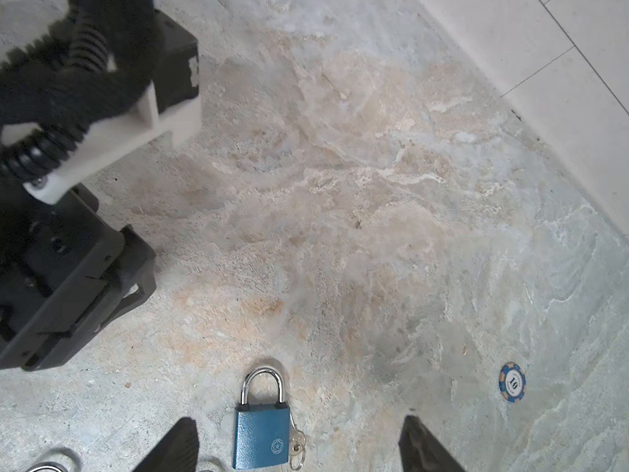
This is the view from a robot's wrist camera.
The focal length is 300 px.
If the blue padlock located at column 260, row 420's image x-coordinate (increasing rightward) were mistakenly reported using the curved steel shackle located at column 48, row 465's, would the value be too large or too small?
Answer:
too small
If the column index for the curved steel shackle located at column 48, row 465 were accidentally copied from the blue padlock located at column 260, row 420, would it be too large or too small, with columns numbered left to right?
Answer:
too large
